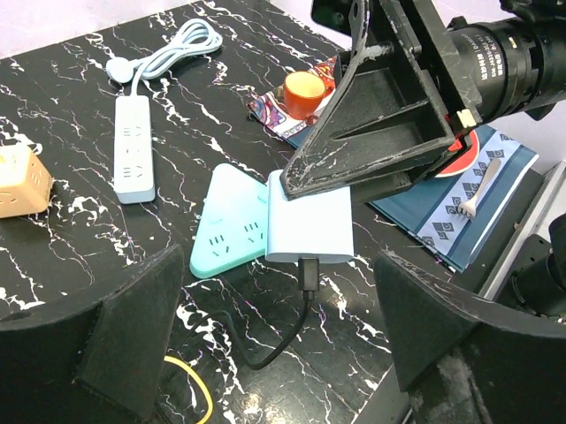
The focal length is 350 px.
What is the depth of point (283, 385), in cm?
33.7
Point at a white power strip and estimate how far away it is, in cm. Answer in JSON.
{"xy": [134, 185], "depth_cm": 40.6}
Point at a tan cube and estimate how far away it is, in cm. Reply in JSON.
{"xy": [26, 181], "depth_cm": 35.8}
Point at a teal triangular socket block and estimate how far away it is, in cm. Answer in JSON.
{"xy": [231, 238], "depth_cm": 37.9}
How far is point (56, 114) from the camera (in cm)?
48.6
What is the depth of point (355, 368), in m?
0.356
